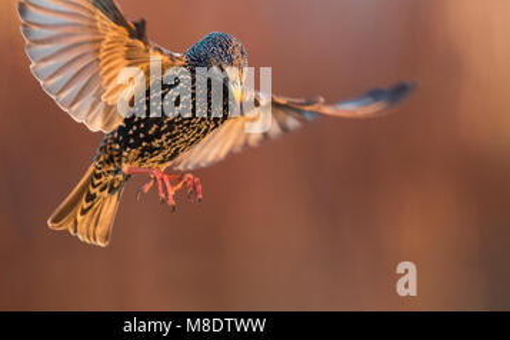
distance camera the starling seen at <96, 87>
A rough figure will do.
Roughly 57 cm.

